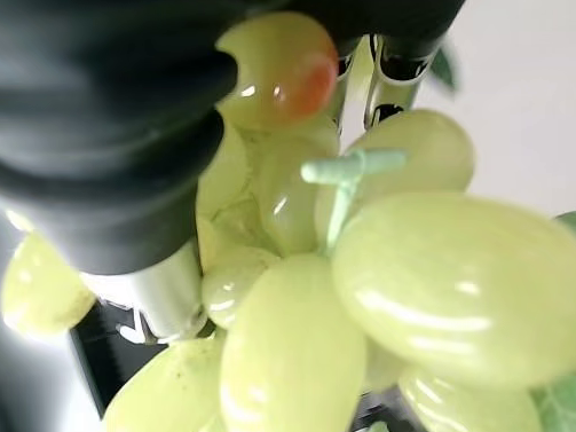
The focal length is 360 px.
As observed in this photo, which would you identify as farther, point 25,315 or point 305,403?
point 25,315

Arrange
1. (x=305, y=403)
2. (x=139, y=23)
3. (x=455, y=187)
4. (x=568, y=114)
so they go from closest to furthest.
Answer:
(x=139, y=23) → (x=305, y=403) → (x=455, y=187) → (x=568, y=114)

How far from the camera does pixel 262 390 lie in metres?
0.07

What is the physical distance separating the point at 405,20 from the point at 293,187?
49mm

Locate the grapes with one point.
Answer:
[381,292]

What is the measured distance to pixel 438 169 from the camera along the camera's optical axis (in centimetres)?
9.0

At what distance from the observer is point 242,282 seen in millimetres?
89

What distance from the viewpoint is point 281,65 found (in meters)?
0.09

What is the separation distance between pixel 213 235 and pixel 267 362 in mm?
45

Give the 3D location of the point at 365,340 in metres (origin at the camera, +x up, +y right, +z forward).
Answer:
(-0.026, 0.016, 0.075)

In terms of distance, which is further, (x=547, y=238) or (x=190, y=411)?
(x=190, y=411)

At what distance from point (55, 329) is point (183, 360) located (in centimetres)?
3.9

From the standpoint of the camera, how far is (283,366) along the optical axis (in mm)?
68

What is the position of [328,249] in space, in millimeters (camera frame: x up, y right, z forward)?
(-8, 9, 85)

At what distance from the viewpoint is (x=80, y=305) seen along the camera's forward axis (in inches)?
3.98

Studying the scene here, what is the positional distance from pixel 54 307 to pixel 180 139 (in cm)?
7.1

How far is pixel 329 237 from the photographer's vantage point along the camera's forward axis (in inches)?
3.28

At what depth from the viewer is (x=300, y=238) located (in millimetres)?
99
